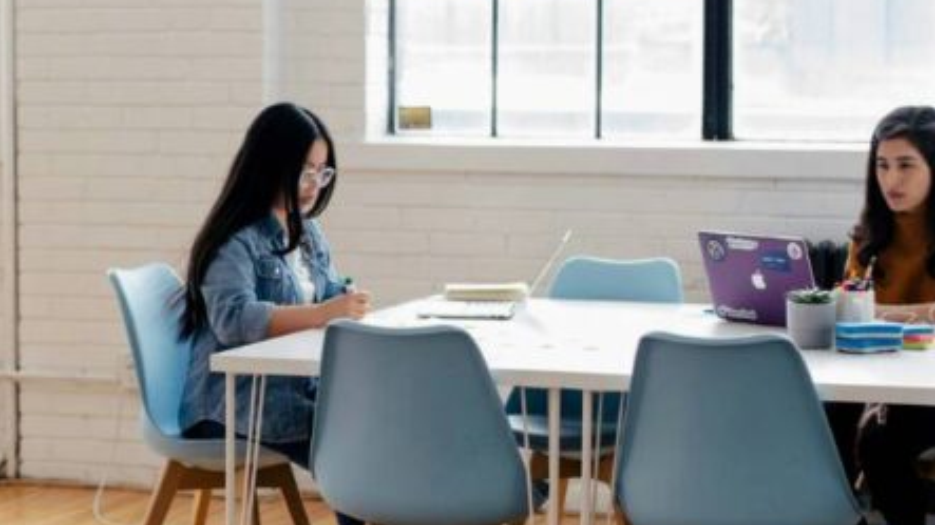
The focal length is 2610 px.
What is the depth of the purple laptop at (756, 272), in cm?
591.4
